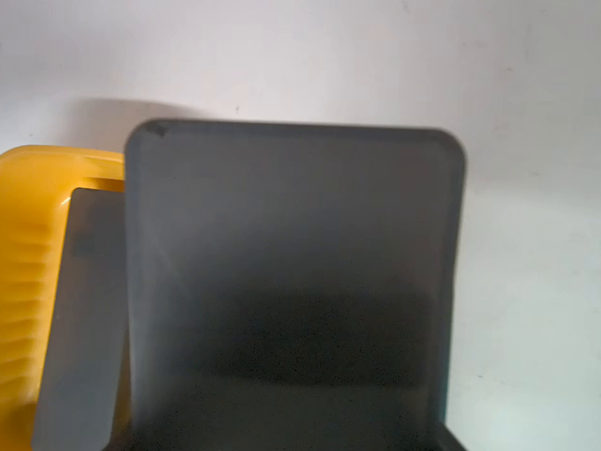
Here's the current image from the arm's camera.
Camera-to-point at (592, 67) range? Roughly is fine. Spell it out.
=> Two hundred forty-one millimetres
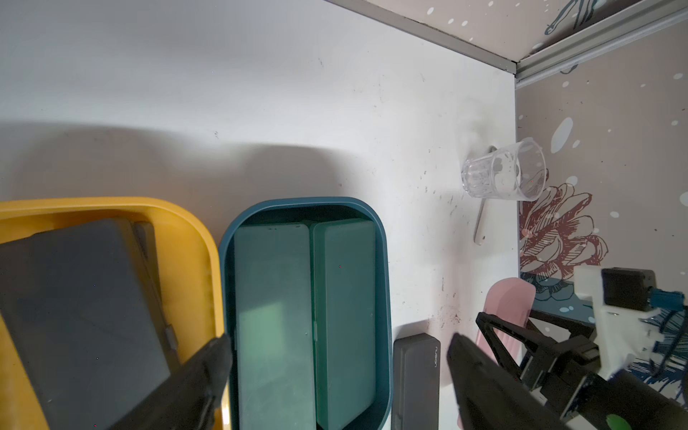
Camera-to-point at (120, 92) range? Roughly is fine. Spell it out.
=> Two hundred twelve millimetres
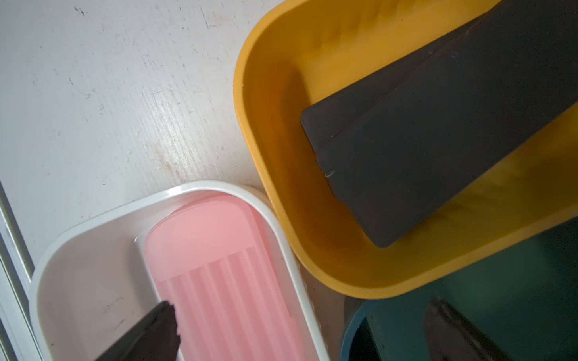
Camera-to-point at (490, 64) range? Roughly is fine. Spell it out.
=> One hundred forty-three millimetres
